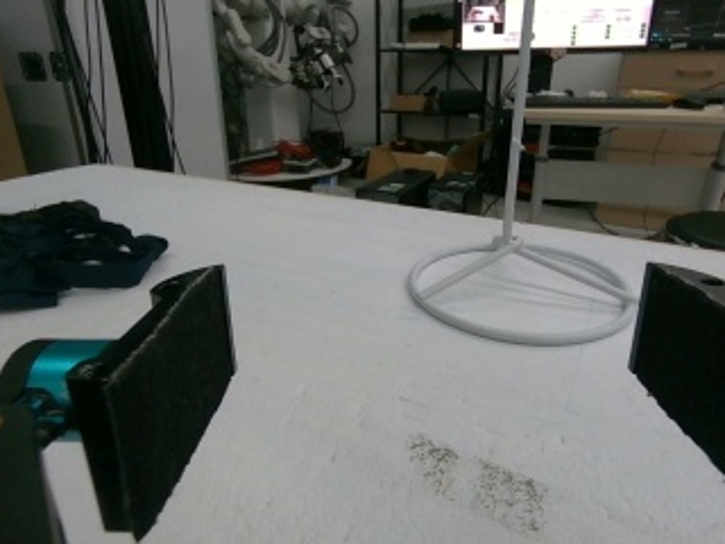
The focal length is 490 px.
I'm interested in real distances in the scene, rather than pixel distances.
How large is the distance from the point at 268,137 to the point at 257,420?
3.198m

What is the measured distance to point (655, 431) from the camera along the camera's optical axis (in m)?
0.189

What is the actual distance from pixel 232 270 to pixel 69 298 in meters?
0.098

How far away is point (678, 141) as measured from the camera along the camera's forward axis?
2.004m

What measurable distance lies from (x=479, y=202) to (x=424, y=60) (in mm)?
1735

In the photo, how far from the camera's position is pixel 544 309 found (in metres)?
0.284

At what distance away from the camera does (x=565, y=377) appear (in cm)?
22.2

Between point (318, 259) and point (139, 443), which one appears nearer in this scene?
point (139, 443)

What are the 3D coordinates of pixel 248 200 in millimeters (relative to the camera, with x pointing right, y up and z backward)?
(-116, 73, -507)

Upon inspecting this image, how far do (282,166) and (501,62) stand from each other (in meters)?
1.474

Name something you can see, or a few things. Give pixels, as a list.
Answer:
- bow tie [48, 266]

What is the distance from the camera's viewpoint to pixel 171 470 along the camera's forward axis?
0.076 m

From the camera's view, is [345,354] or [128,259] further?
[128,259]

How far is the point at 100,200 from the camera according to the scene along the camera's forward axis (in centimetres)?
51.6

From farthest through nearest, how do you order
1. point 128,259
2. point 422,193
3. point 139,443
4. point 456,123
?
point 456,123
point 422,193
point 128,259
point 139,443

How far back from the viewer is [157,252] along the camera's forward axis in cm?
34.5

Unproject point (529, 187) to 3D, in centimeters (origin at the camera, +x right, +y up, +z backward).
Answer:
(84.3, 43.1, -245.6)

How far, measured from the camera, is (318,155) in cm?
326.0
